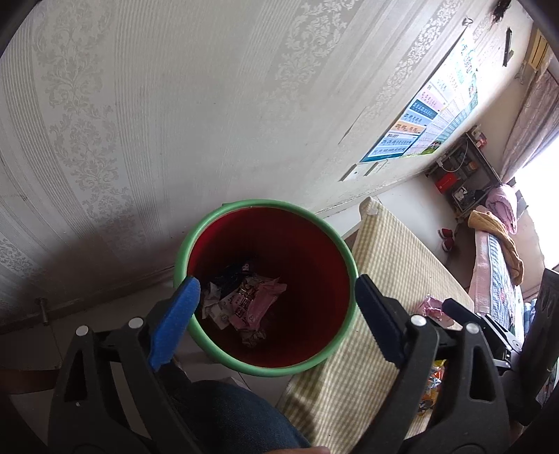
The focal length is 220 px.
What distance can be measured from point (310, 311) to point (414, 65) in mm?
555

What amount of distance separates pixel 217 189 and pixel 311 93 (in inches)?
9.17

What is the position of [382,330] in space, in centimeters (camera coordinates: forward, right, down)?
(7.8, 4.6, 4.9)

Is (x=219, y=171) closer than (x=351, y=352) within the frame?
No

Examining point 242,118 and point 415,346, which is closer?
point 415,346

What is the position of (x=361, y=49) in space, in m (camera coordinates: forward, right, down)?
(0.229, 0.125, -0.254)

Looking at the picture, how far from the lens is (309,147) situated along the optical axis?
41.9cm

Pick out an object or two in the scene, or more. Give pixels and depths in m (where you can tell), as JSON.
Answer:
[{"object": "bed", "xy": [496, 265]}, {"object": "crumpled pink wrapper", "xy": [432, 307], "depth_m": 0.322}]

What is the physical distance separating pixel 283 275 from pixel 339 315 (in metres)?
0.174

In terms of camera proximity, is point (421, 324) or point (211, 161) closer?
point (421, 324)

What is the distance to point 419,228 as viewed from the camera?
1.347 meters

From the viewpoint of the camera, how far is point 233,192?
16.62 inches

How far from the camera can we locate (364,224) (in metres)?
0.436

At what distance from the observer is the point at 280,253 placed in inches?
15.89

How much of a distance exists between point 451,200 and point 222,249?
2.654 m

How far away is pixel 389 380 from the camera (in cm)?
25.2

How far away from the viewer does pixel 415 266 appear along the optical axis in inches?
16.39

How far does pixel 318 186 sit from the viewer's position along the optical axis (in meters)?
0.642
